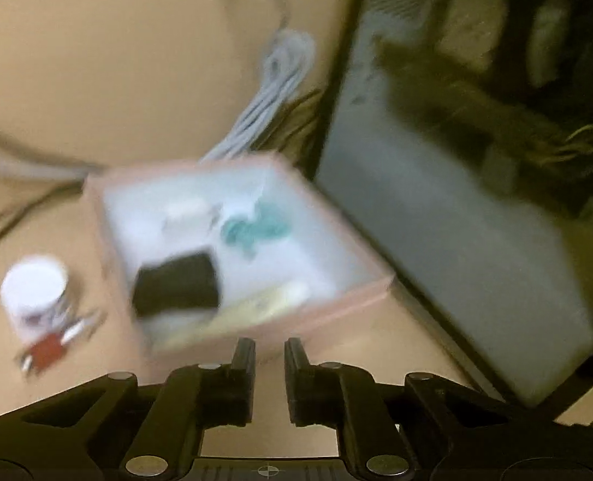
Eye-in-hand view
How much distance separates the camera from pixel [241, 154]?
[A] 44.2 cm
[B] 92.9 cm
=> A
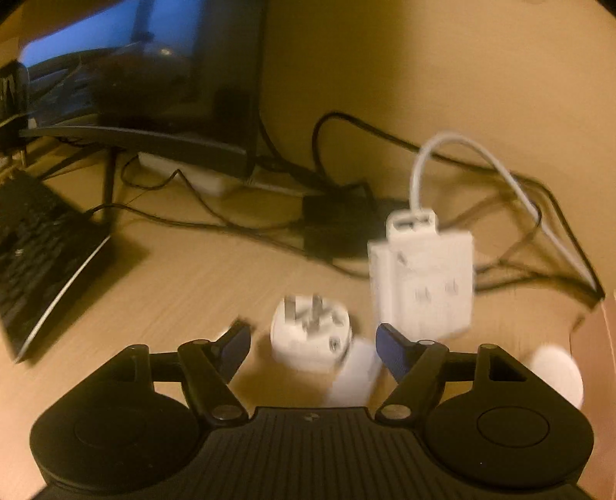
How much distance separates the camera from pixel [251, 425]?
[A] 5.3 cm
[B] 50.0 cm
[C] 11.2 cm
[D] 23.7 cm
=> A
